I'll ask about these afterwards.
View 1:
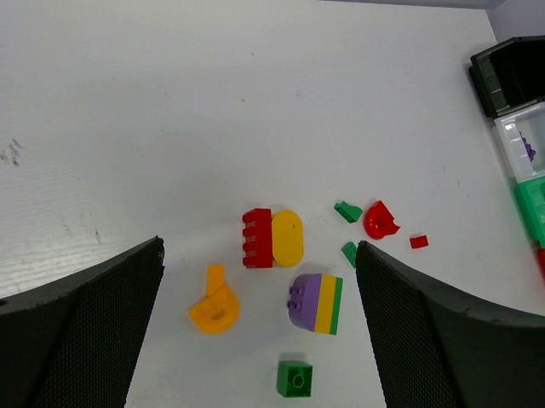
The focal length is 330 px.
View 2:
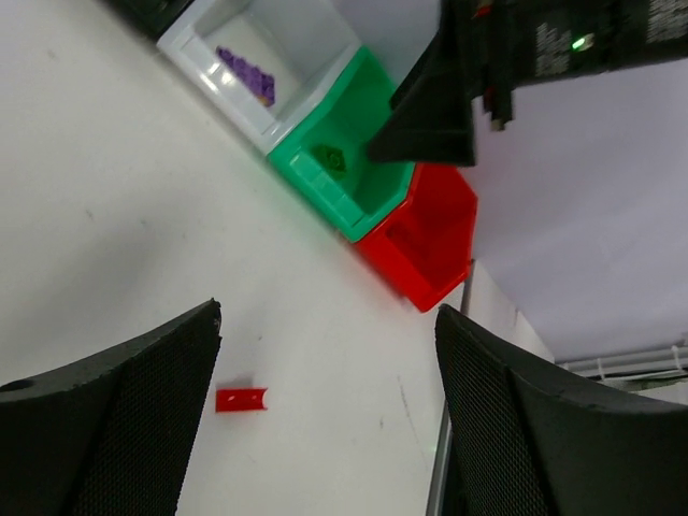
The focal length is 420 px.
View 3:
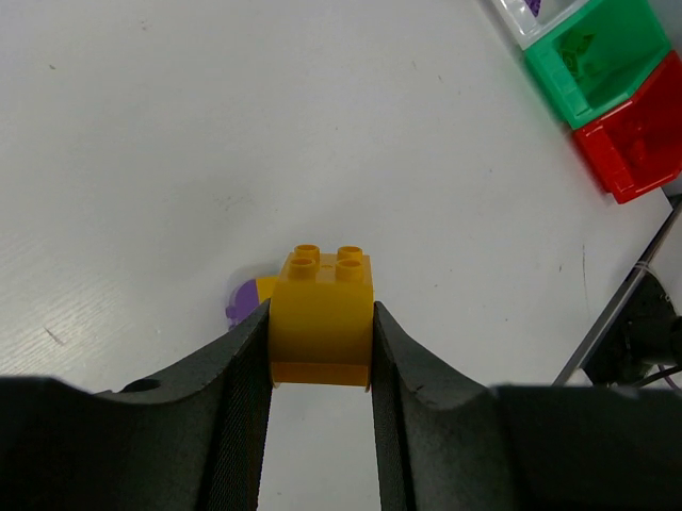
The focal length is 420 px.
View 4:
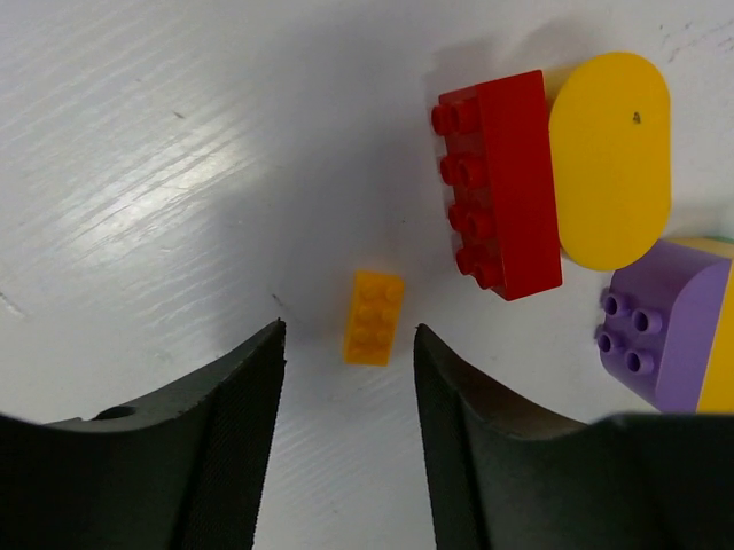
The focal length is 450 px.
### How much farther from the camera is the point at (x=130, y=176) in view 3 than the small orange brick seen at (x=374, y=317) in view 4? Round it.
18 centimeters

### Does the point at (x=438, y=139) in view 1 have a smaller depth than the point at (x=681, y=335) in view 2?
Yes

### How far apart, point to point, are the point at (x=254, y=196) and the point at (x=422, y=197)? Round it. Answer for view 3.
18 centimeters

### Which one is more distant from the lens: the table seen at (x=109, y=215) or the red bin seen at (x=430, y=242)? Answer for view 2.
The red bin

